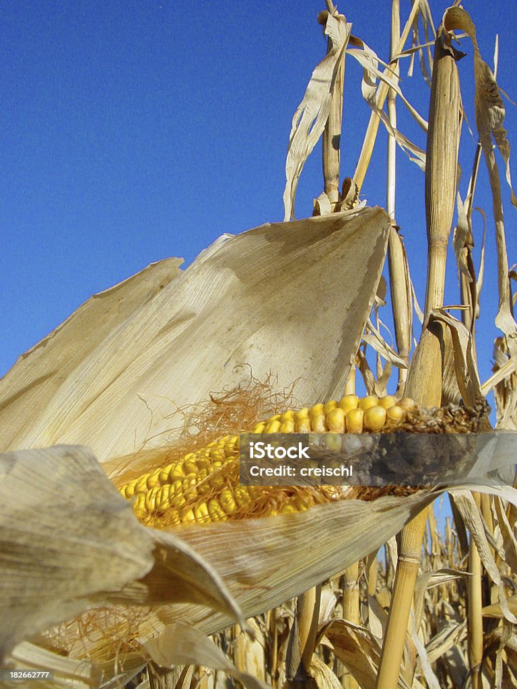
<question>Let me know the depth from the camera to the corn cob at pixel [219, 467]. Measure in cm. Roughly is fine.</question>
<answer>42 centimetres</answer>
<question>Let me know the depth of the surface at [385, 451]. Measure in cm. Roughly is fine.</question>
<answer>38 centimetres</answer>
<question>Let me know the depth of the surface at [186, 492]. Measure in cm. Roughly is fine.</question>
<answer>42 centimetres</answer>
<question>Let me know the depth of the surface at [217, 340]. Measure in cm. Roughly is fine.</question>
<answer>52 centimetres</answer>
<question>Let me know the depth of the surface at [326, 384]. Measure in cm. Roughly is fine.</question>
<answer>51 centimetres</answer>
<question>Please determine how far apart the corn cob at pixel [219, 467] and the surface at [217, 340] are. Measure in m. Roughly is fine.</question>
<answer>0.12 metres</answer>
